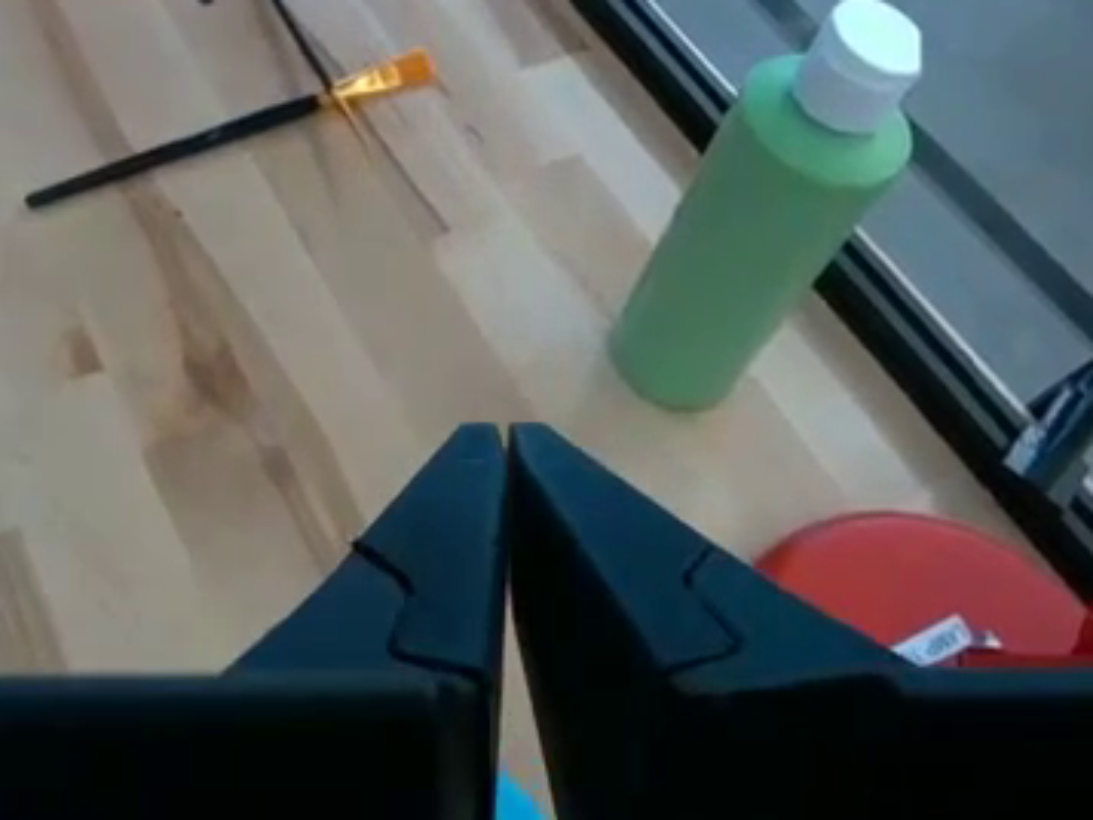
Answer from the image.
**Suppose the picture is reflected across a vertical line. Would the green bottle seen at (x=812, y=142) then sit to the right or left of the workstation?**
Left.

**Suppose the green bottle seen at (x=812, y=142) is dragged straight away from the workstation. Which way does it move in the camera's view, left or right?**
Right.

